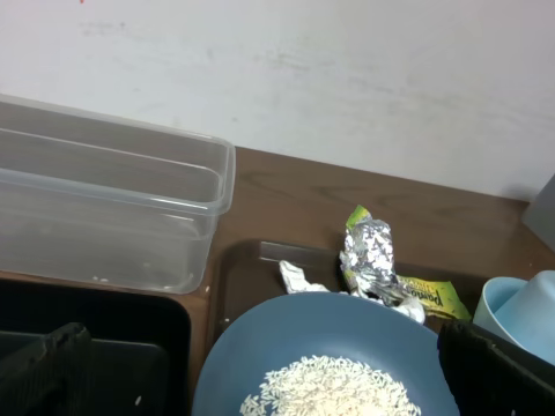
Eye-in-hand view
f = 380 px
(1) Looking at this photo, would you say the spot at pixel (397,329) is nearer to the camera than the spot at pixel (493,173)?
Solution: Yes.
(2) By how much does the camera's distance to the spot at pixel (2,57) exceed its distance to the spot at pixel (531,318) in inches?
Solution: 8.2 inches.
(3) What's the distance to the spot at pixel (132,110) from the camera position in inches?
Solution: 22.4 inches.
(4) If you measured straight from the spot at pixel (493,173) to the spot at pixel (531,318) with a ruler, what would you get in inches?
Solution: 17.6 inches.
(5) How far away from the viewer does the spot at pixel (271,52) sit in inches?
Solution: 21.5 inches.
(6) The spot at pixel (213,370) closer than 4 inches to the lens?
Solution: No.
